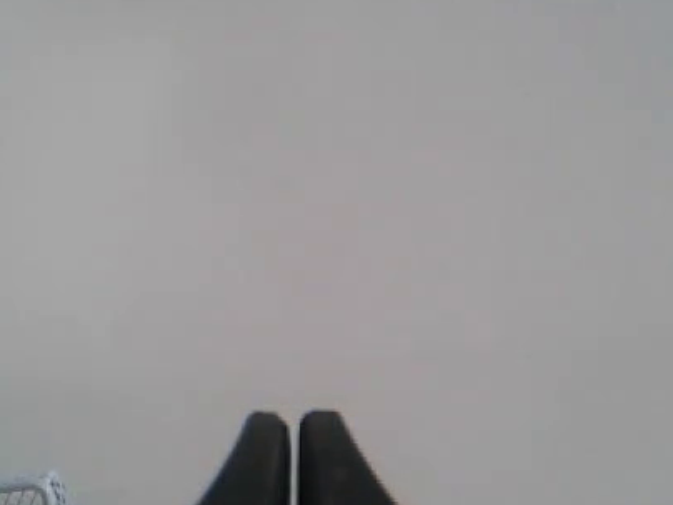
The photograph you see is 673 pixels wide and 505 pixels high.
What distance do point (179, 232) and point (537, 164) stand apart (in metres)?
0.29

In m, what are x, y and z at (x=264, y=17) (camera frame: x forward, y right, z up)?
(0.636, -0.056, 0.183)

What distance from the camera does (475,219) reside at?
0.67 meters

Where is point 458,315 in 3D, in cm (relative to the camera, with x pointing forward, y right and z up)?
(68.1, 10.0, -5.2)

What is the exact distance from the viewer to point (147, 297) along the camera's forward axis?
26.01 inches

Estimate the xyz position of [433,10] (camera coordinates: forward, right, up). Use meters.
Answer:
(0.645, 0.076, 0.188)

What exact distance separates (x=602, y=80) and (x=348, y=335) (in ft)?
0.94

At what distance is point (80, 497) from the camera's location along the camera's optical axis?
26.75 inches

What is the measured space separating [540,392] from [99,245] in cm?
38.2

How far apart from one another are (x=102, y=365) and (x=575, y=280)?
393 millimetres

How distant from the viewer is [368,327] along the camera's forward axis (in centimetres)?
67.7

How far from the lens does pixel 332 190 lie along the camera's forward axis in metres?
0.66

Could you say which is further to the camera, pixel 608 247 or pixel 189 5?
pixel 608 247

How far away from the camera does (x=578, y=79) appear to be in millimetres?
660

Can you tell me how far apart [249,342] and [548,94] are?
1.024 feet

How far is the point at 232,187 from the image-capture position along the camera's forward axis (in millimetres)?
653

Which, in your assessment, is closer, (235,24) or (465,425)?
(235,24)

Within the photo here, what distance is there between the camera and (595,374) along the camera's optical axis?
695mm

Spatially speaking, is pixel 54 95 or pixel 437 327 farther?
pixel 437 327

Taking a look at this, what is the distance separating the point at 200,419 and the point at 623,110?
423 mm

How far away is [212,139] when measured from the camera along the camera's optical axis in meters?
0.65
